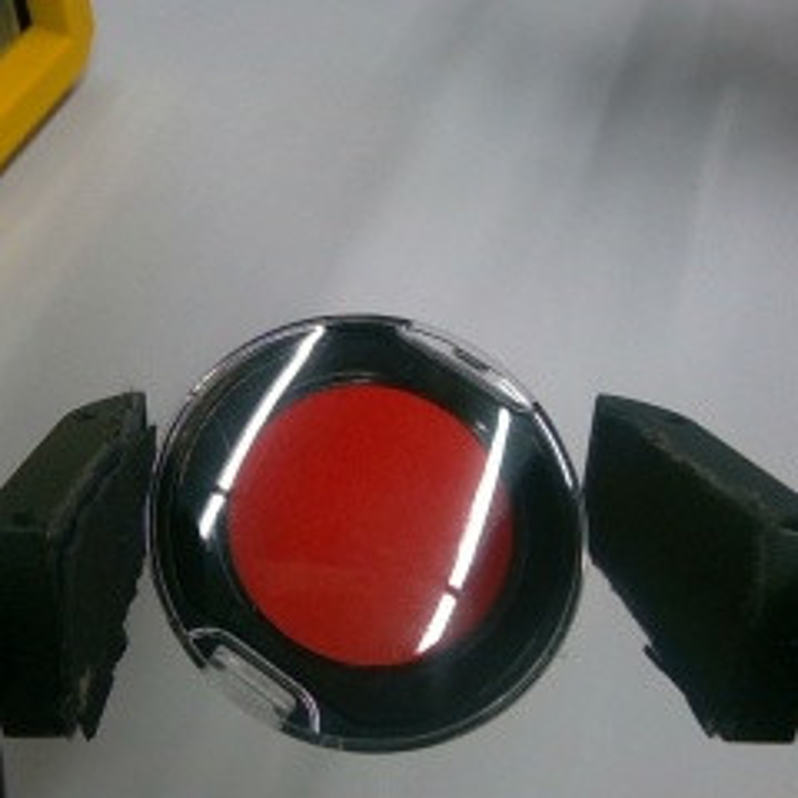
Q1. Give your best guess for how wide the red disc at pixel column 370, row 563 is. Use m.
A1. 0.03 m

